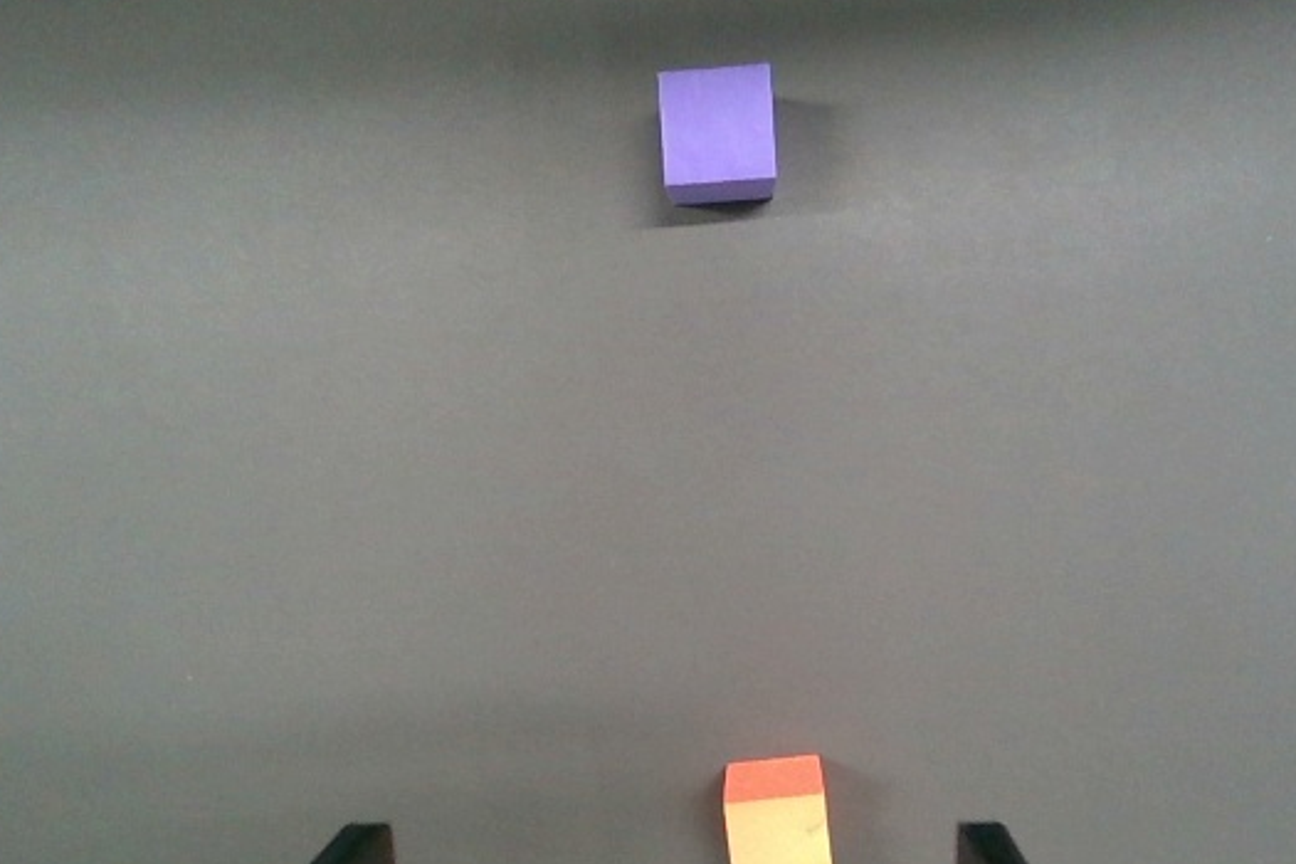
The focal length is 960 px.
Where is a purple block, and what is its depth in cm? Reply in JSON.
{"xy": [717, 109], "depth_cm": 51.9}
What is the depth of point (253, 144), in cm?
58.2
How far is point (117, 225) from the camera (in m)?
0.592
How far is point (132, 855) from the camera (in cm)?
65.0
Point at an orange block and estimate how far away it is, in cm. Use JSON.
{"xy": [776, 810], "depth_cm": 56.9}
